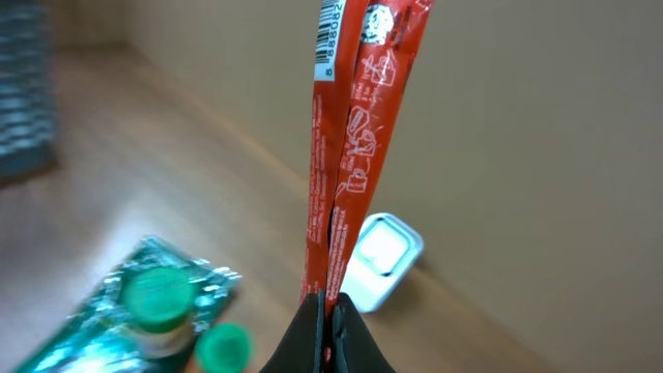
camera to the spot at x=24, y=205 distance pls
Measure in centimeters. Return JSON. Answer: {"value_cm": 46.0}
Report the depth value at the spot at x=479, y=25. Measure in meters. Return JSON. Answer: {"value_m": 0.401}
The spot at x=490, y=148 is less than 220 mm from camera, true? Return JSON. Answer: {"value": false}
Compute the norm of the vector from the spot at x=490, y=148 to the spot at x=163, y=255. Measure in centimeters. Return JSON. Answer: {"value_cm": 46.4}
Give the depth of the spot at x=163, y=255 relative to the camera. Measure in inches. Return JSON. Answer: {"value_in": 17.7}
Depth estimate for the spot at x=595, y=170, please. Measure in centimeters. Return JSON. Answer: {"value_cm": 39.0}
